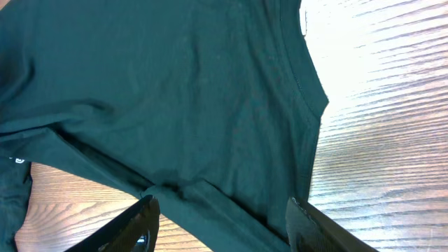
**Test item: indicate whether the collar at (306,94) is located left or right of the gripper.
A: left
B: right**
B

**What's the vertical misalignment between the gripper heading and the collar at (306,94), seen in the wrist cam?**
0.2 in up

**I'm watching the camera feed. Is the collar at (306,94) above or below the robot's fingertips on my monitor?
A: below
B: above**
B

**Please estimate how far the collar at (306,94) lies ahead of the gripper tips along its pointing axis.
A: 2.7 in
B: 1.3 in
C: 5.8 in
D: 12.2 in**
C

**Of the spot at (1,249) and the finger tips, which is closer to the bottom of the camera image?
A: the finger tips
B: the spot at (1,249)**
B

